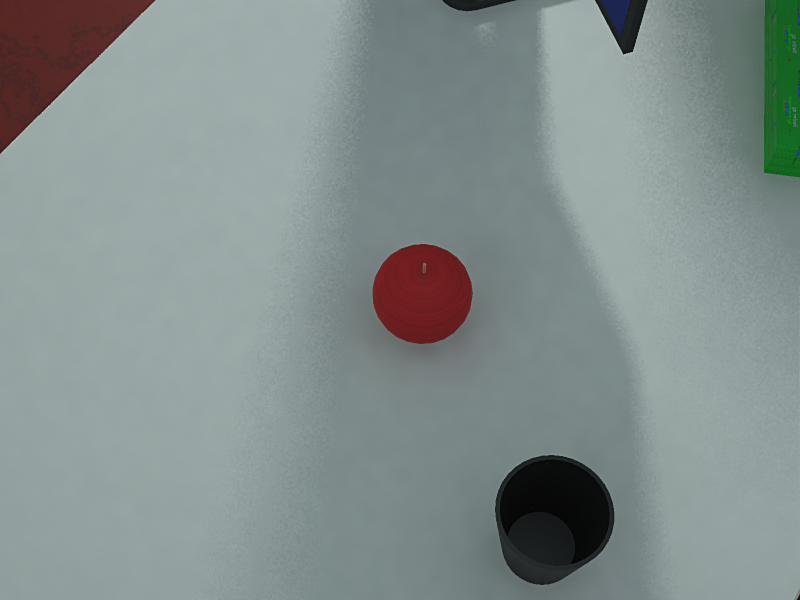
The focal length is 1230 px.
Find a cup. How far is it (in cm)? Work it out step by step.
Pixel: (552, 518)
Endpoints: (502, 547), (601, 481)
Span in pixels = √((601 - 502)² + (547 - 481)²) = 119 px
Real span ≈ 7.9 cm
Distance from the camera = focal length · real span / span in pixels = 1230 · 7.9 / 119 = 81.7 cm
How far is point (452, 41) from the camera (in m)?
1.059
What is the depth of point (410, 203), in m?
0.982
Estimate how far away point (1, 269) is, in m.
0.948
